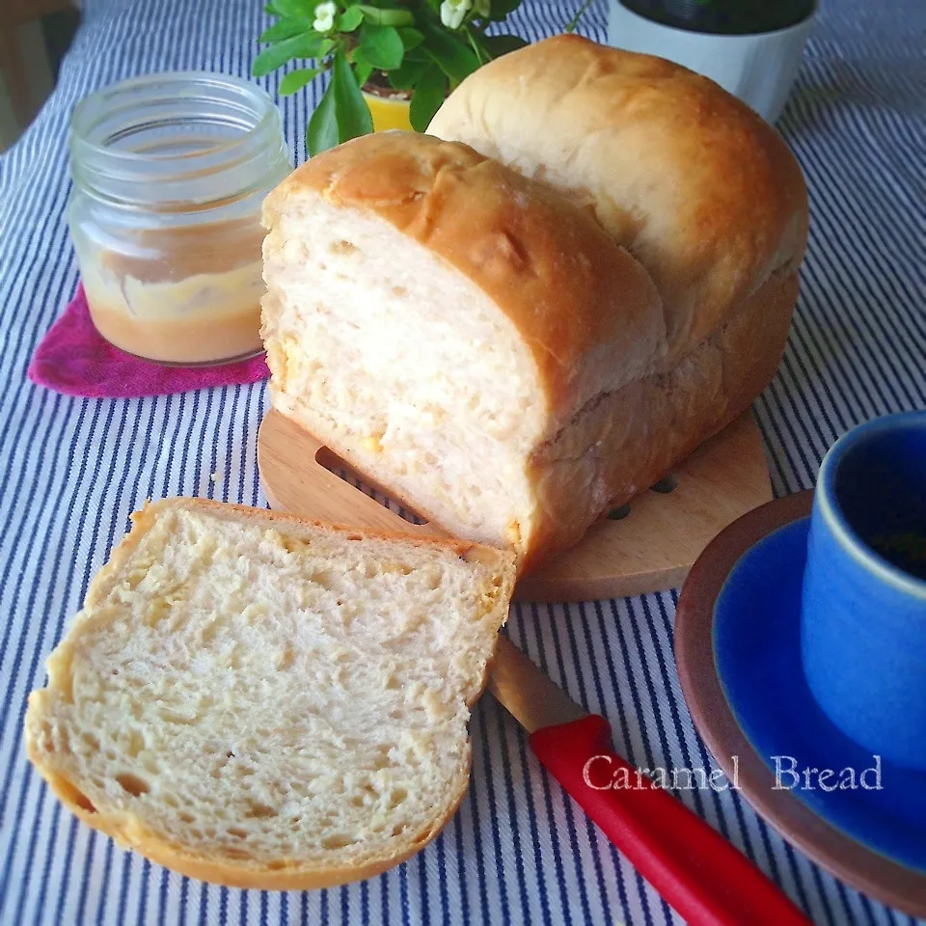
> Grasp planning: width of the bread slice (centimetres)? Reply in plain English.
In reality, the bread slice is 12.0 cm wide.
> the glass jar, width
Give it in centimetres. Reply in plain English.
Measured across, the glass jar comes to 6.3 cm.
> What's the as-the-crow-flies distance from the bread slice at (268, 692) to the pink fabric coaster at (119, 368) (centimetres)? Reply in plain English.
The Euclidean distance from the bread slice at (268, 692) to the pink fabric coaster at (119, 368) measures 17.4 cm.
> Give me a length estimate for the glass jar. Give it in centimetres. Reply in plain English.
The real-world length of the glass jar comes to approximately 9.4 cm.
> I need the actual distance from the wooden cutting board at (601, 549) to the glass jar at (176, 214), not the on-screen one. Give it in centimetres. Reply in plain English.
In the real scene, the wooden cutting board at (601, 549) and the glass jar at (176, 214) are separated by 17.4 cm, point to point.
